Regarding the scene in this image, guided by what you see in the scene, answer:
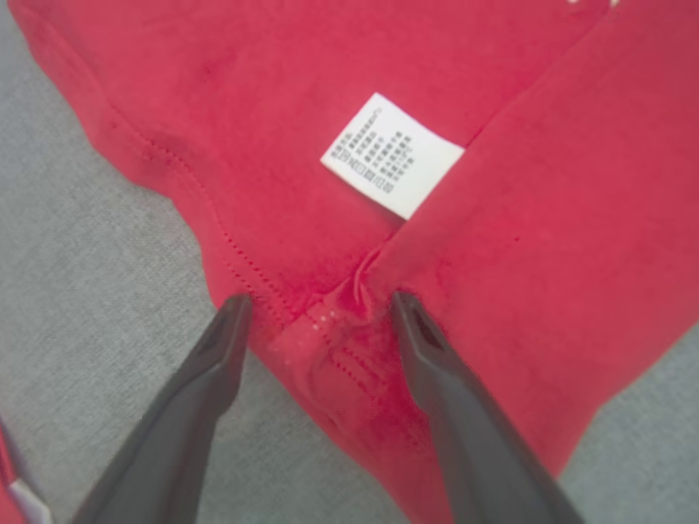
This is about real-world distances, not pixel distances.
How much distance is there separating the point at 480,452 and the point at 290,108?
107 millimetres

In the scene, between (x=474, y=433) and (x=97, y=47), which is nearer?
(x=474, y=433)

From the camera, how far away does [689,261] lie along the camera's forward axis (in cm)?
11.4

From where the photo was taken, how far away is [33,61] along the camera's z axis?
0.129 m

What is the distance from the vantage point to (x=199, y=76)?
0.380 feet

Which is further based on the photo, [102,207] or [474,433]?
[102,207]

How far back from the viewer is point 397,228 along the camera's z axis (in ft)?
0.371

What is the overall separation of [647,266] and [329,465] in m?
0.114

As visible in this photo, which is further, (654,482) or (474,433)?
(654,482)

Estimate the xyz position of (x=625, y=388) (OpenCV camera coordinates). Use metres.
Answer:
(0.081, 0.038, 0.110)

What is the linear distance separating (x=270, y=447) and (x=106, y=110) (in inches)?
4.77

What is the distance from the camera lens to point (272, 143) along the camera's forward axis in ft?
0.379

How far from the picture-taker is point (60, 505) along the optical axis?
0.356 ft

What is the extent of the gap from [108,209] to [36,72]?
2.80 inches

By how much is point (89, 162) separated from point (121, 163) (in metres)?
0.016

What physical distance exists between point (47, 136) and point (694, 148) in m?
0.221

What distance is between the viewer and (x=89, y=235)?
116mm

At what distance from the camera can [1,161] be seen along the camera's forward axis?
0.404 ft

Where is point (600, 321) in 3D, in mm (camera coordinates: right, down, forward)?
(75, 18, 112)

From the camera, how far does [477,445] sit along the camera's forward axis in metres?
0.065

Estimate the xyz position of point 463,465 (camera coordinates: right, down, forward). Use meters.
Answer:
(0.020, 0.037, 0.067)
